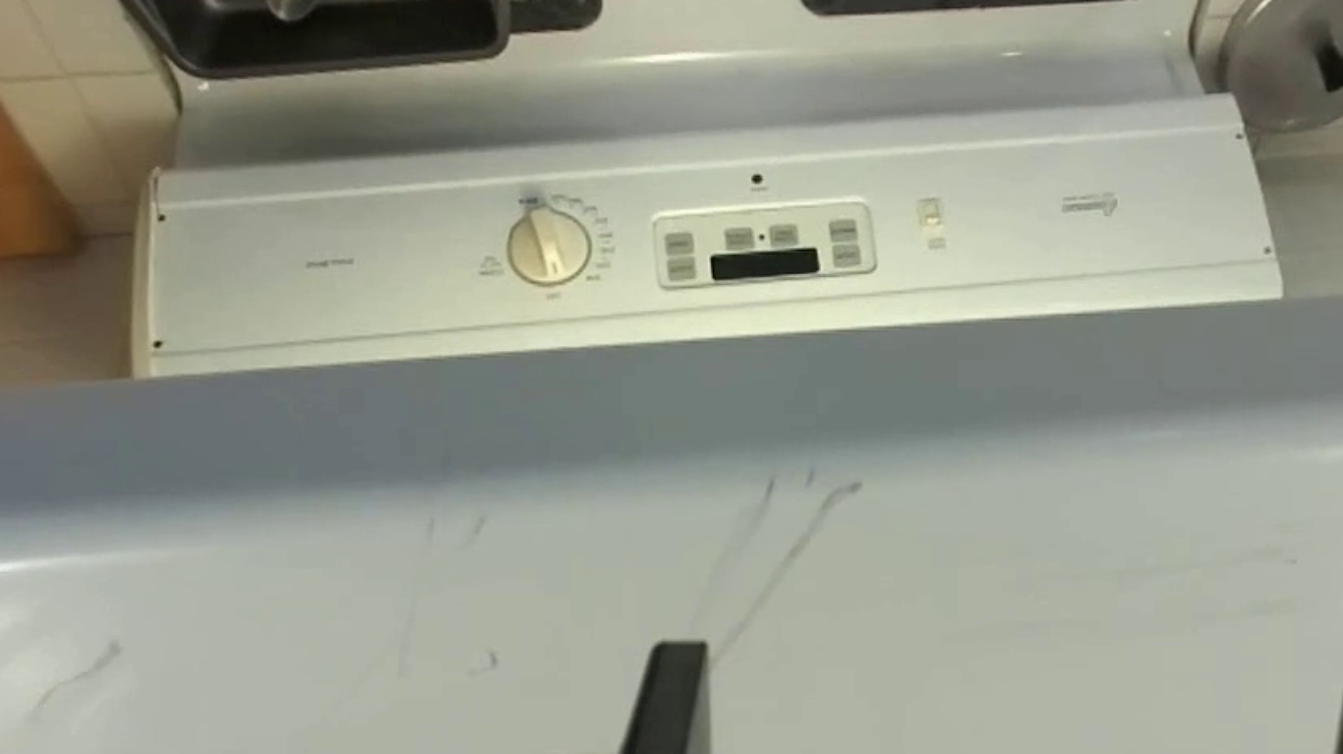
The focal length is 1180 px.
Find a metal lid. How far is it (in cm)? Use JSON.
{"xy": [1319, 47], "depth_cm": 92.2}
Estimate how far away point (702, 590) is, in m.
0.252
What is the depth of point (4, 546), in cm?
22.6
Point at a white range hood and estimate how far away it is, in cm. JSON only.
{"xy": [1061, 579], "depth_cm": 26.3}
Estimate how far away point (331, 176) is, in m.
0.812
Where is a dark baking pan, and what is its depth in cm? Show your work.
Position in the image: (336, 31)
Endpoints: (133, 15), (511, 15)
Size in the image = 511 − 133 = 378 px
Real size ≈ 23.3 cm
Depth = focal length × real size ÷ size in the image = 1180 × 23.3 ÷ 378 = 72.7 cm
